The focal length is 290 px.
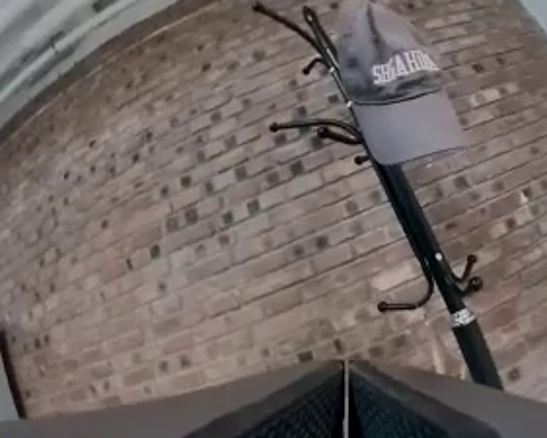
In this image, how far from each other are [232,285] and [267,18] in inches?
40.41

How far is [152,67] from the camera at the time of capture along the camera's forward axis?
1.187 metres

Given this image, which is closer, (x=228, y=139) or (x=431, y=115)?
(x=431, y=115)

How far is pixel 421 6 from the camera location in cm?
91.0

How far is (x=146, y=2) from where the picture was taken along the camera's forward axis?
48.35 inches

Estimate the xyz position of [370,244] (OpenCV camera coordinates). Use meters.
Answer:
(0.277, 0.076, 0.815)

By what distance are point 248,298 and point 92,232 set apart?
0.677m

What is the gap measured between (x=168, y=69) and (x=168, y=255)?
0.753 m

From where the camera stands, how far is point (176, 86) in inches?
44.23

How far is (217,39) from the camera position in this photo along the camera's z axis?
112.0cm

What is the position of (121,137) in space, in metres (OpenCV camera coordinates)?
(-0.615, -0.315, 1.150)

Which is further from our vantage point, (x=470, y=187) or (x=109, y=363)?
(x=109, y=363)

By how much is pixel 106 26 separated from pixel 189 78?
0.657 m

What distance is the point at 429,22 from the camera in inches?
35.02

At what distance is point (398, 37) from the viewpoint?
31.4 cm

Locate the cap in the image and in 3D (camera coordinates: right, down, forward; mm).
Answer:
(394, 82), at (142, -170, 319)

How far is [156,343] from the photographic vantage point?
0.949m

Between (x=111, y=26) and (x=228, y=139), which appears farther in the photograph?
(x=111, y=26)
